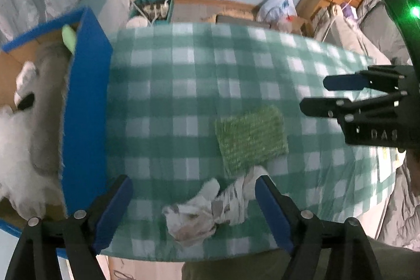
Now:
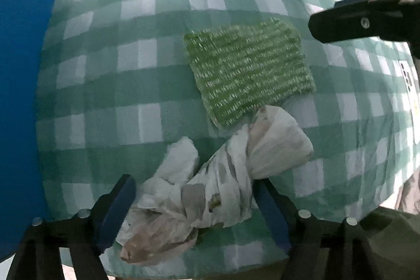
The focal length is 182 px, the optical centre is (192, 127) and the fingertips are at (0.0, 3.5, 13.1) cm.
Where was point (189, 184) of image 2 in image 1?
[215, 200]
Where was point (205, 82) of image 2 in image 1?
[225, 150]
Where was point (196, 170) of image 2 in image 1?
[218, 194]
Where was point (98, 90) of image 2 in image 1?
[159, 144]
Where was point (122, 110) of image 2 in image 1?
[176, 159]
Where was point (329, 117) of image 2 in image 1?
[296, 168]
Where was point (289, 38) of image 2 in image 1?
[276, 122]
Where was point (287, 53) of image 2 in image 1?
[273, 132]
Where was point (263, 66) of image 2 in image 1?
[257, 141]
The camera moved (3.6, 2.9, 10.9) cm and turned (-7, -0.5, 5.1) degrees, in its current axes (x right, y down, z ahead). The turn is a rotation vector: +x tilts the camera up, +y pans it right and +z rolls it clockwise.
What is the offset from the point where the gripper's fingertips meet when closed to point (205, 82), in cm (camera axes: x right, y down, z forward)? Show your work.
In image 1: (225, 150)
Lens distortion: small
With the camera's turn undone = (225, 150) rotated by (7, 0.5, -5.1) degrees = (227, 125)
Shift in y = 125 - 82 = 43 px
Pixels from centre = 125 - 127 = -2 px
Depth = (focal length × move down - pixels from centre × move ahead) / shift = (182 × 2.9 - (-2) × 10.9) / 43 = (527.8 - (-21.8)) / 43 = 549.6 / 43 = 12.8 cm
Right of the camera = (x - centre x) × depth / focal length = (205 - 192) × 12.8 / 182 = 0.9 cm
Down from the camera = (y - centre y) × depth / focal length = (82 - 127) × 12.8 / 182 = -3.2 cm
Offset = (right, down, depth) - fingertips = (0.9, -3.2, 12.8) - (0.0, 3.5, 13.1) = (0.9, -6.7, -0.3) cm
Between the fingers? no
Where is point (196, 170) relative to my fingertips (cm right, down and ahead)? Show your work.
In image 1: (218, 194)
Lens distortion: too large to triangulate
Depth ≈ 11.4 cm
Right of the camera = (x - centre x) × depth / focal length = (196 - 192) × 11.4 / 182 = 0.3 cm
Down from the camera = (y - centre y) × depth / focal length = (170 - 127) × 11.4 / 182 = 2.7 cm
Offset = (right, down, depth) - fingertips = (0.3, 2.7, 11.4) - (0.0, 3.5, 13.1) = (0.3, -0.8, -1.7) cm
Between the fingers? maybe
